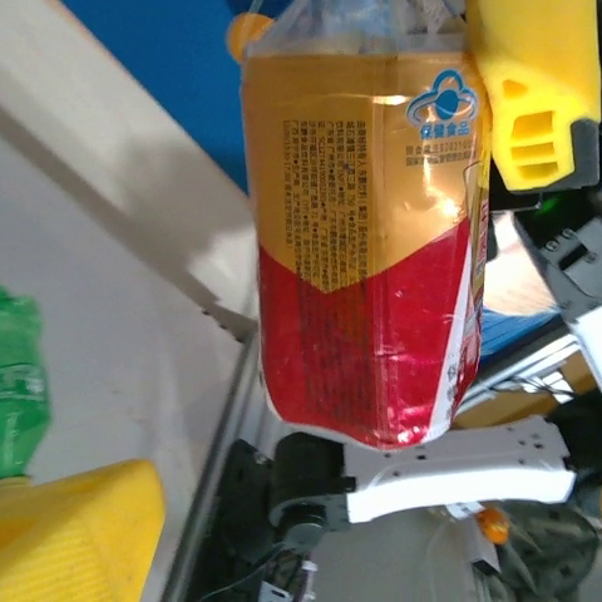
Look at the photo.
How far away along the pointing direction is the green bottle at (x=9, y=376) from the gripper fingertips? 0.201 m
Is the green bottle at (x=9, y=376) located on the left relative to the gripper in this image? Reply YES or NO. YES
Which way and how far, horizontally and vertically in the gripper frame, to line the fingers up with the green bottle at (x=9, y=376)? 0.246 m to the left / 0.115 m down
